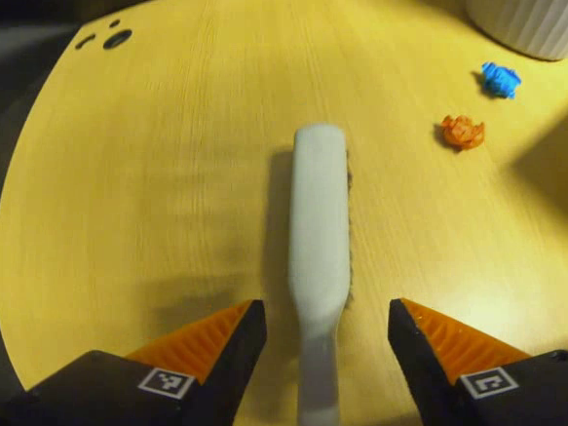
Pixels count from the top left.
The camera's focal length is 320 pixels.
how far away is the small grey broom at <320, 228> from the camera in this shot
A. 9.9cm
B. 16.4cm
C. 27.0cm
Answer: B
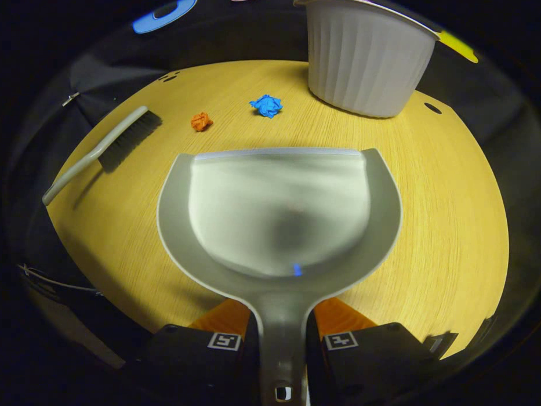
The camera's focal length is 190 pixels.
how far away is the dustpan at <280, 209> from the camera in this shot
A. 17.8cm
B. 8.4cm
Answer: A
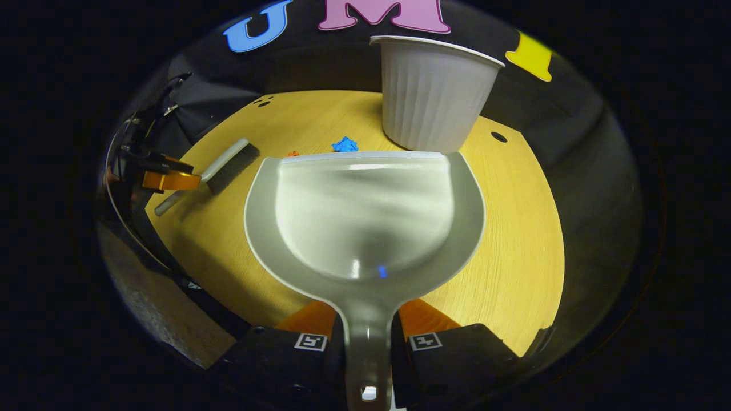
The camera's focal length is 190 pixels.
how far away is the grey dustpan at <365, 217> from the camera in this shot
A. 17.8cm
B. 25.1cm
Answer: A
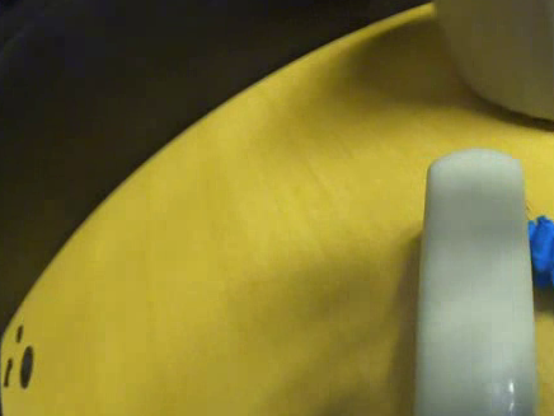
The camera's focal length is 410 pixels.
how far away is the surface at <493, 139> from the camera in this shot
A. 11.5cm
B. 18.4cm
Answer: B
